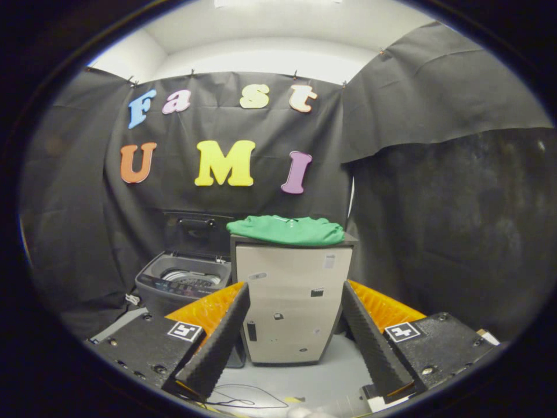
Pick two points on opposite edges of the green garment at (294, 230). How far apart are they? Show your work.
True size: about 35.0 cm
Edges: (227, 227), (344, 233)
Size in the image = sqrt((344 - 227)^2 + (233 - 227)^2) = 117 px
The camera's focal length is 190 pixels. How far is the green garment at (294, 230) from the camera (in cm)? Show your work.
Distance = focal length * true size / size in the image = 190 * 35.0 / 117 = 56.8 cm
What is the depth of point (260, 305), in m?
0.525
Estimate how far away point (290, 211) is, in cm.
118.7
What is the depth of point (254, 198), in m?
1.118
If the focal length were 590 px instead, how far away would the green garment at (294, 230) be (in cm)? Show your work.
Distance = focal length * true size / size in the image = 590 * 35.0 / 117 = 176.5 cm
